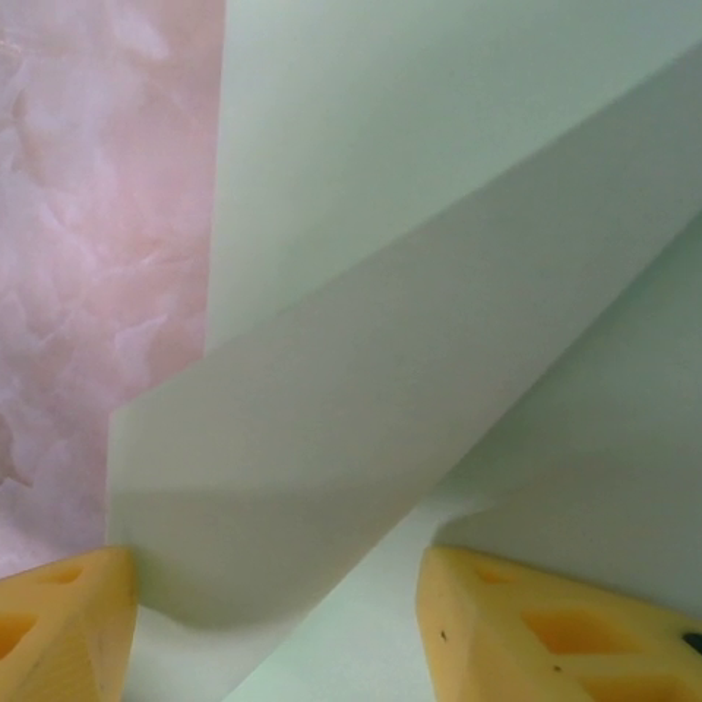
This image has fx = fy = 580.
> Would the tool's pointing direction hit within 30 mm of the paper at (268, 464)?
Yes
> Could you estimate how far the paper at (268, 464) is from the camera in mm?
87 mm or so.
